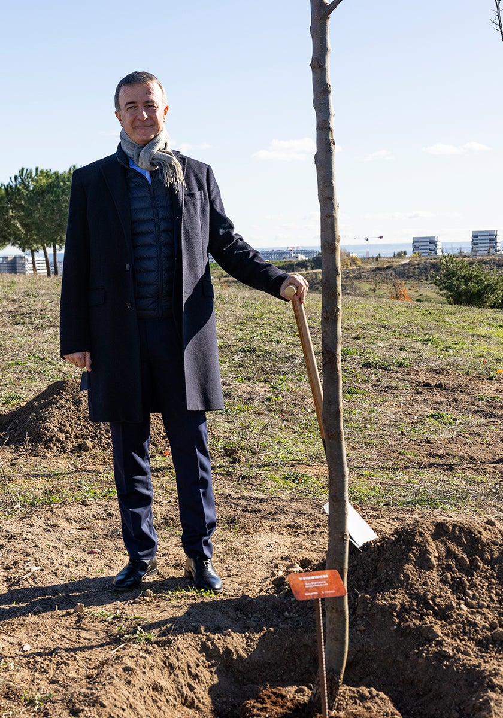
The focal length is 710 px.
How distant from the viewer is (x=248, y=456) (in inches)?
228

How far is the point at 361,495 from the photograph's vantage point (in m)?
4.83

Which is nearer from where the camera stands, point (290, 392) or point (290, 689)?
point (290, 689)

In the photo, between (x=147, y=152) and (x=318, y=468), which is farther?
(x=318, y=468)

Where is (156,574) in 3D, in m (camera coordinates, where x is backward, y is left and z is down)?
(-3.61, 0.48, 1.09)

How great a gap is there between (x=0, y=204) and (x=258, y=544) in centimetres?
4083

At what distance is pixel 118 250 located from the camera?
3262 mm

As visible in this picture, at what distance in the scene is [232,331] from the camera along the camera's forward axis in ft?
34.5

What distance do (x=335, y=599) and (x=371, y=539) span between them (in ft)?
2.90

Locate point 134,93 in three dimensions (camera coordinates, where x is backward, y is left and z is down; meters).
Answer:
(-3.16, 0.52, -1.18)

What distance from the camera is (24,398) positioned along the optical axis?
747 centimetres

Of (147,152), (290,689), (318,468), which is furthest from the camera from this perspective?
(318,468)

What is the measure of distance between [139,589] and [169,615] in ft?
1.40

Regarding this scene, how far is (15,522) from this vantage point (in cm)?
439

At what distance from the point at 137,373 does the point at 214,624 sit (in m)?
1.15

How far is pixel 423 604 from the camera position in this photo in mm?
2902

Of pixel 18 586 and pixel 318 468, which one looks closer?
pixel 18 586

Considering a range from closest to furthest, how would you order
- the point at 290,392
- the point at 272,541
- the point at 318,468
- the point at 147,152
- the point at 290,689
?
the point at 290,689 → the point at 147,152 → the point at 272,541 → the point at 318,468 → the point at 290,392

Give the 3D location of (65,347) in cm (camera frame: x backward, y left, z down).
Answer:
(-333, 87, -5)

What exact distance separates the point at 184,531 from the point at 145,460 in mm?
396

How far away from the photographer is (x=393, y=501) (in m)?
4.71

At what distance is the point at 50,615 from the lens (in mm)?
3152

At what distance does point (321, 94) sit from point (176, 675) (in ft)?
7.07
